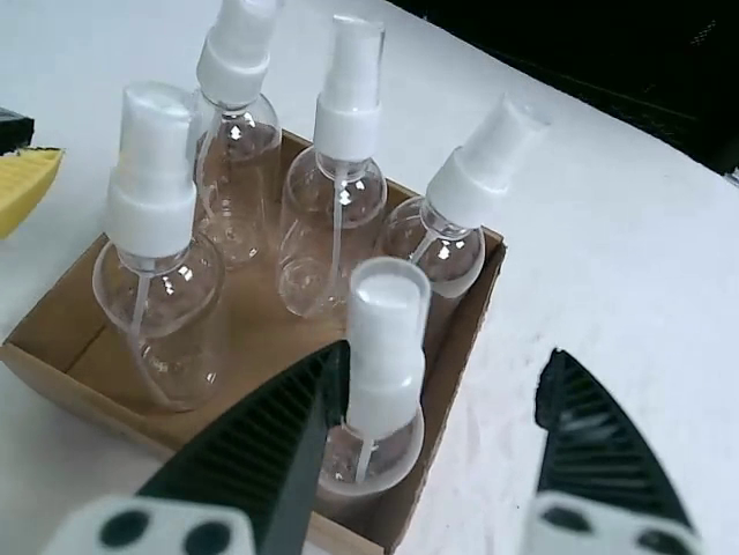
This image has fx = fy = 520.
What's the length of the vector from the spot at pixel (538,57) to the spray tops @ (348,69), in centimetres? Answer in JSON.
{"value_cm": 39.8}
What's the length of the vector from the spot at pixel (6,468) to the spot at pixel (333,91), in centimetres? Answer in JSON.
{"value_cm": 19.6}
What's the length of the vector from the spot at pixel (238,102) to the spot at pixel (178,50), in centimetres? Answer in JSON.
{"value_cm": 18.5}
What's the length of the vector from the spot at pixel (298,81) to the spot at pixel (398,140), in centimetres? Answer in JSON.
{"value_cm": 7.7}
